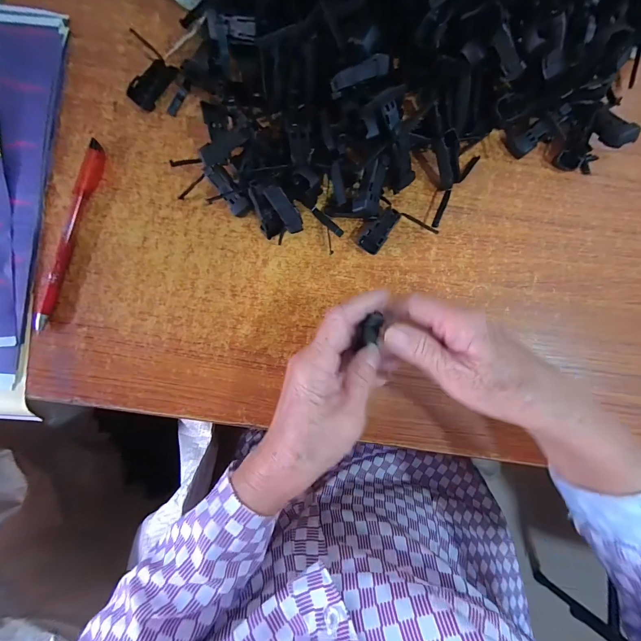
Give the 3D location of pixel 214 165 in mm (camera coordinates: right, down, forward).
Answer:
(-91, -133, 272)

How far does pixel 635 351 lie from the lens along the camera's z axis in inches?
11.73

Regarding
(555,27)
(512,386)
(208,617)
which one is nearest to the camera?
(512,386)

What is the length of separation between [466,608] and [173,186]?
1.294ft

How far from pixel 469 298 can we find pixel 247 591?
12.25 inches

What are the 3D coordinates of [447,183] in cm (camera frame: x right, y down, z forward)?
(11.3, -12.3, 28.5)

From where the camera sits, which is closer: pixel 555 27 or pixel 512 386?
pixel 512 386

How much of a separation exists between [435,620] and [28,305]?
1.275 ft

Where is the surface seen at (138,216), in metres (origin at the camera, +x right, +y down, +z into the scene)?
(-0.166, -0.096, 0.291)

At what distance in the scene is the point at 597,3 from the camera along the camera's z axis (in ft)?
0.790

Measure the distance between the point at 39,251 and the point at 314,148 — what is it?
0.262 m

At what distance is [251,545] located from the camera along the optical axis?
8.59 inches

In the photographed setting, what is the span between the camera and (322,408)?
0.683 feet

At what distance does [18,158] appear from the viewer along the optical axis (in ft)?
0.929

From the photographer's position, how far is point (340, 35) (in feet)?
0.792

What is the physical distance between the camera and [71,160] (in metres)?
0.295

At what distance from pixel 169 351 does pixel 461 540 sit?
33.3 cm

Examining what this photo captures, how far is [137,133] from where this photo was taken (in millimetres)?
294

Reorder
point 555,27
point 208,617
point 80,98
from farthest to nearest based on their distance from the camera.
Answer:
point 80,98 > point 555,27 > point 208,617

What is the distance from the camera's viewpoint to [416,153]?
0.305 metres

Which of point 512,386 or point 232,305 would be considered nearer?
point 512,386

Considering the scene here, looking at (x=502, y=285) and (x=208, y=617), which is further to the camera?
(x=502, y=285)

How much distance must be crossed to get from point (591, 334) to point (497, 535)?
0.770 feet
